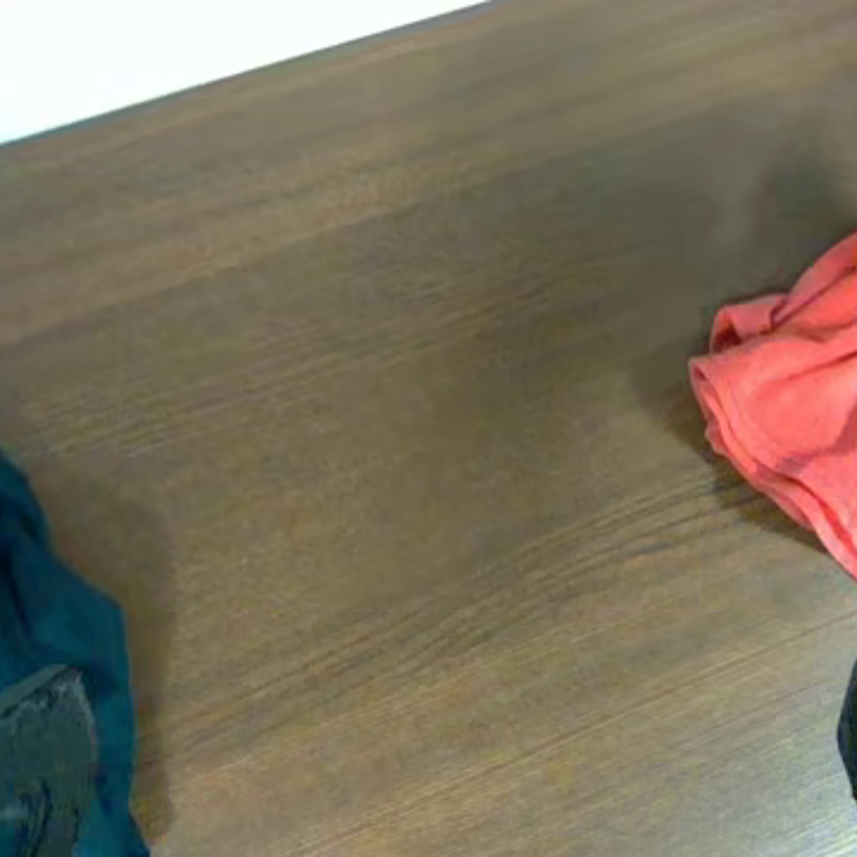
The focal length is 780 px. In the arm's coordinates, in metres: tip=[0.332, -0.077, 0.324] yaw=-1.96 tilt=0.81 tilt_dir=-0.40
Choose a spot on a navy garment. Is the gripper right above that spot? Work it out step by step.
Navy garment: at (13, 617)
Where the gripper would land: (458, 712)
Error right in the image ≈ -0.223 m
Error up in the image ≈ 0.040 m
Image right, in the arm's axes = (cos(yaw), sin(yaw)) = (cos(-1.96), sin(-1.96)) = (-0.379, -0.925)
Image up, in the arm's axes = (-sin(yaw), cos(yaw)) = (0.925, -0.379)
Move = error right × image right + error up × image up = -0.223 × (-0.379, -0.925) + 0.040 × (0.925, -0.379) = (0.122, 0.191) m
Target = tip + move = (0.332, -0.077) + (0.122, 0.191) = (0.454, 0.114) m
Length of the move = √(0.122² + 0.191²) = 0.227 m
Lined up (within 0.02 m)? 0.227 ≥ 0.02, so no
